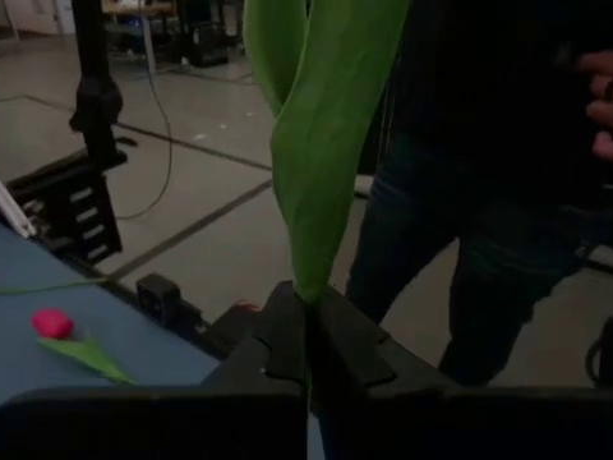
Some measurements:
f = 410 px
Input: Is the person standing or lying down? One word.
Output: Standing
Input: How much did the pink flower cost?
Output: I can't tell the flower's price from a photo.
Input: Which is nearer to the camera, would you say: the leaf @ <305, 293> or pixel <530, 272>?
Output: the leaf @ <305, 293>
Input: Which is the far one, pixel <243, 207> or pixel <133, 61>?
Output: pixel <133, 61>
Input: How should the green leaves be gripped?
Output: Grip them gently near the stem end so they don't get crushed or torn.
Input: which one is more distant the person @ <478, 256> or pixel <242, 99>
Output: pixel <242, 99>
